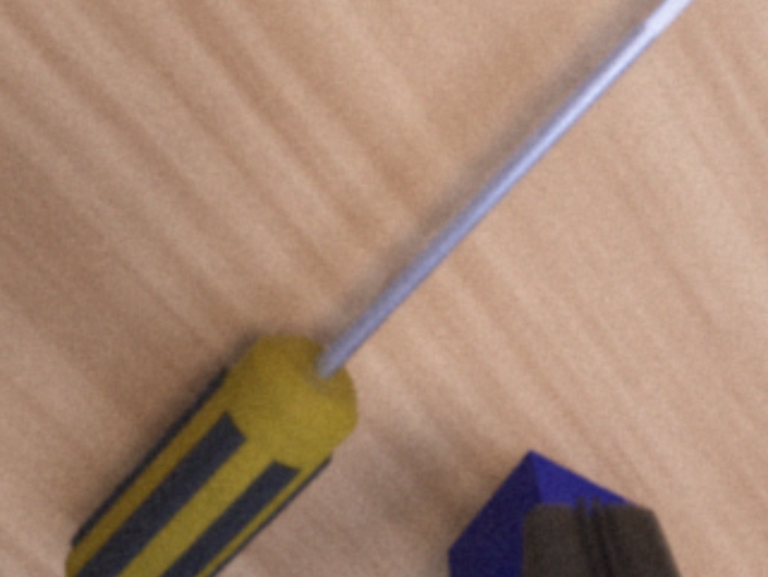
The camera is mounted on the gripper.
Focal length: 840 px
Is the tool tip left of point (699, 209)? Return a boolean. true
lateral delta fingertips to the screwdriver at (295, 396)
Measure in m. 0.033 to the left
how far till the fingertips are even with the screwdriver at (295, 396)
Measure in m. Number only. 0.025
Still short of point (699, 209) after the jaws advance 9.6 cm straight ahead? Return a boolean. false
